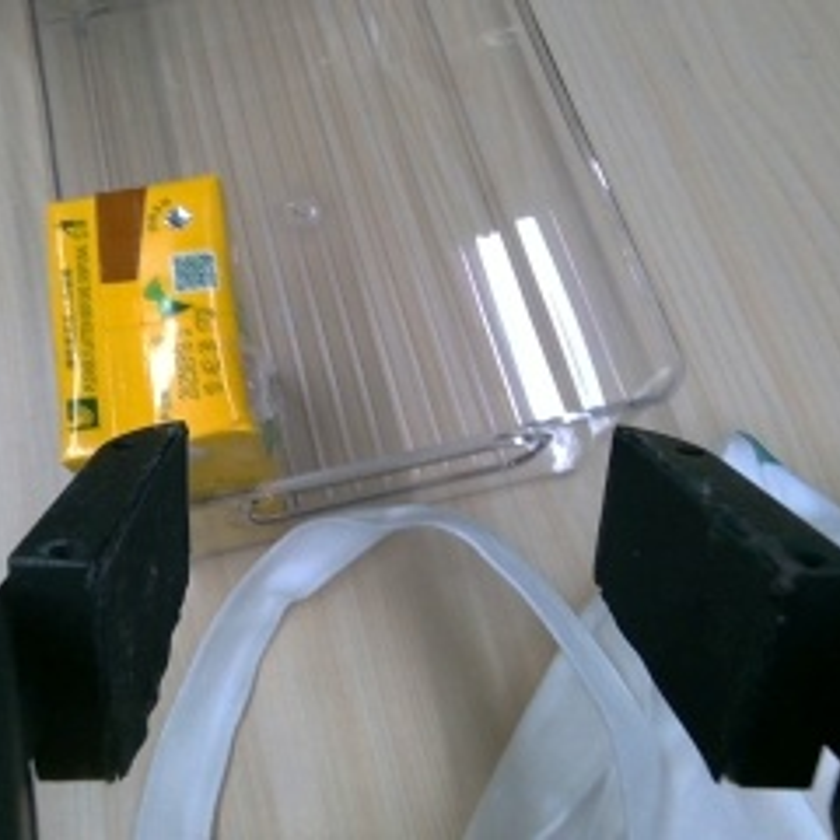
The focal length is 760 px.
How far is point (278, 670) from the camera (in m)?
0.245
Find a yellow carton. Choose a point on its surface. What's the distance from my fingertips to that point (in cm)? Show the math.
Where the fingertips would meet: at (381, 464), depth: about 11.2 cm
Yellow carton: at (148, 362), depth: about 15.8 cm
Ahead = object depth - fingertip depth = 15.8 - 11.2 = 4.6 cm
Right of the fingertips: about -4.5 cm
Down from the fingertips: about -1.8 cm
Distance = sqrt(ahead^2 + right^2 + down^2) = sqrt(4.6^2 + (-4.5)^2 + (-1.8)^2) = 6.7 cm
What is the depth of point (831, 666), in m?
0.068
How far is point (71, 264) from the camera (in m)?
0.166
